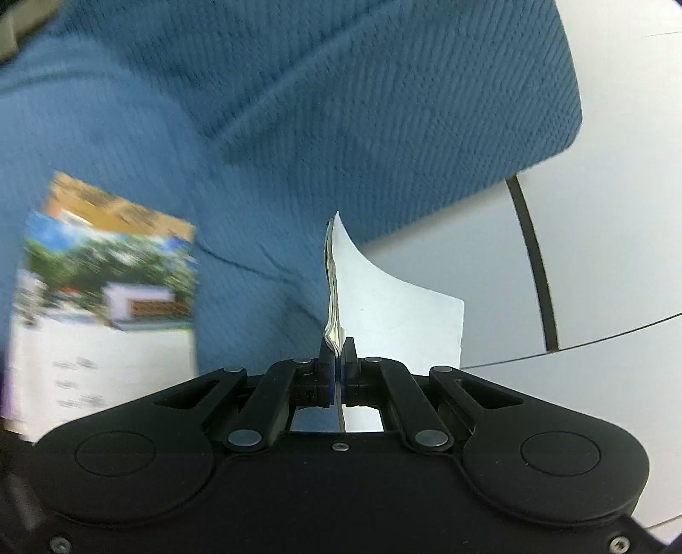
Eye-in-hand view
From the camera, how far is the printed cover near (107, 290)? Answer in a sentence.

Measured from the camera, the printed cover near (107, 290) is 0.250 m away.

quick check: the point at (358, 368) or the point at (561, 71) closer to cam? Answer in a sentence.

When the point at (358, 368) and the point at (561, 71) are compared by distance to the camera, the closer is the point at (358, 368).

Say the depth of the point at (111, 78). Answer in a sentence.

Measured from the camera, the point at (111, 78) is 0.325 m away.

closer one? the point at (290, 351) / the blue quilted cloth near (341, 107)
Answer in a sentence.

Of the point at (290, 351) and the blue quilted cloth near (341, 107), nearest the camera position is the blue quilted cloth near (341, 107).

